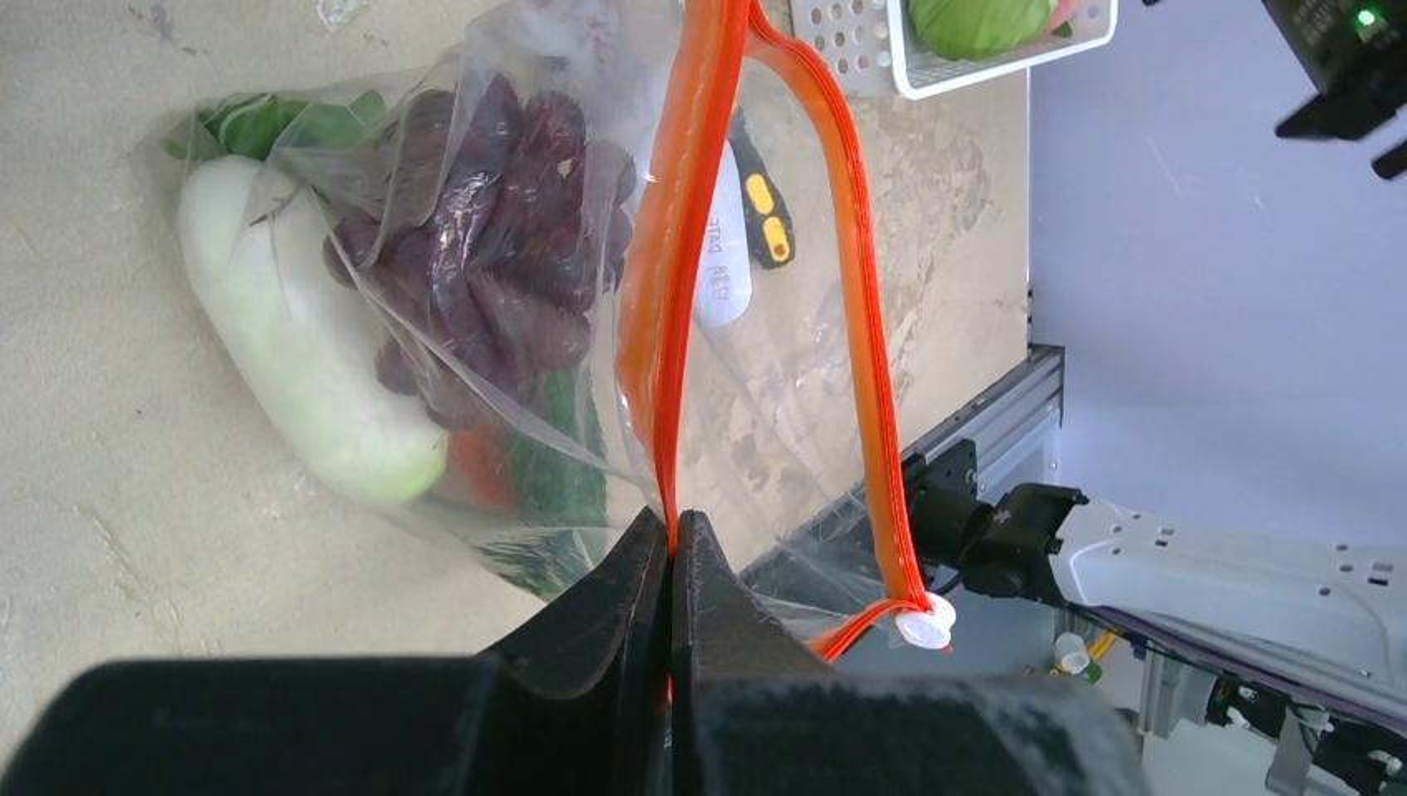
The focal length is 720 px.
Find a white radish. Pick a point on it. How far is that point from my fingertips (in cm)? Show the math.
Where the fingertips would meet: at (677, 519), depth ≈ 14.8 cm
White radish: at (301, 330), depth ≈ 23.5 cm
Ahead = object depth - fingertip depth = 23.5 - 14.8 = 8.7 cm
Right of the fingertips ≈ -12.9 cm
Down from the fingertips ≈ -4.8 cm
Total distance = √(ahead² + right² + down²) = √(8.7² + (-12.9)² + (-4.8)²) = 16.3 cm
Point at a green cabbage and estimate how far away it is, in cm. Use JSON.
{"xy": [954, 40], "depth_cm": 47.7}
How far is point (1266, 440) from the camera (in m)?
0.668
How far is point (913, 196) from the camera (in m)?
0.561
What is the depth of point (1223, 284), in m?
0.645
